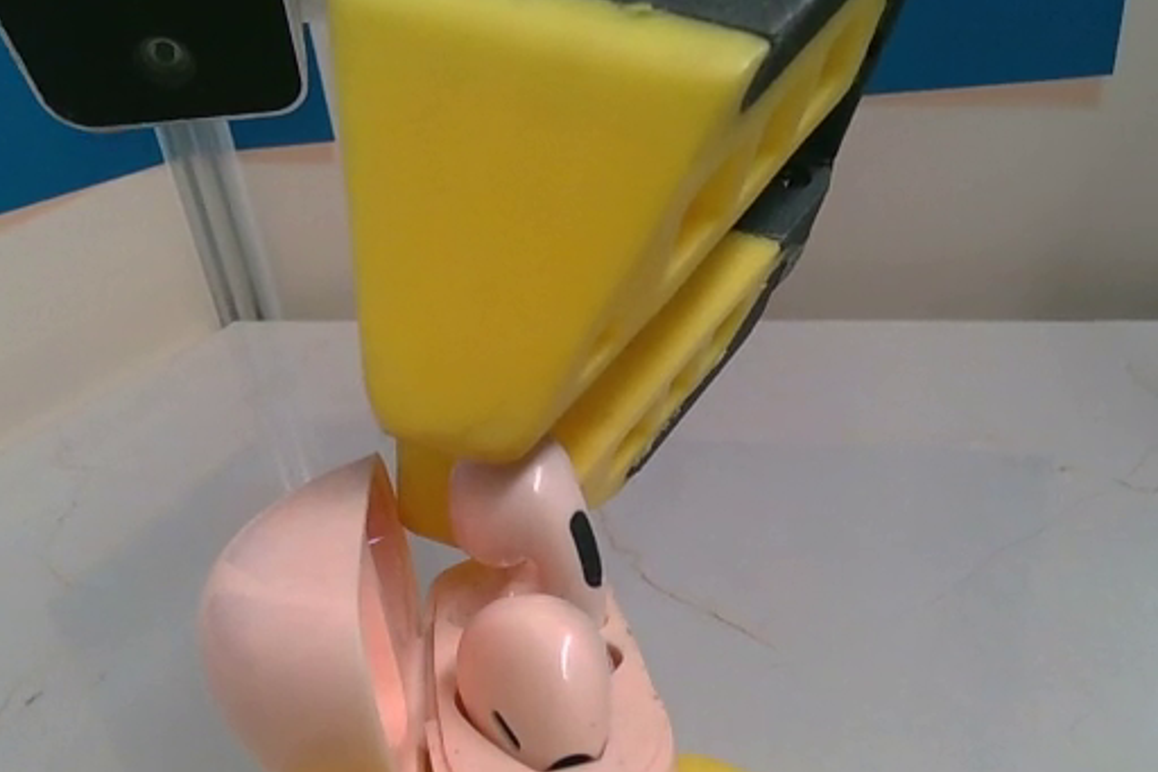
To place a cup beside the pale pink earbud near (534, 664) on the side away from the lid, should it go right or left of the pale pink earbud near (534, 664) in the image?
Right.
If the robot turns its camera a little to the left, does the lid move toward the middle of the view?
Yes.
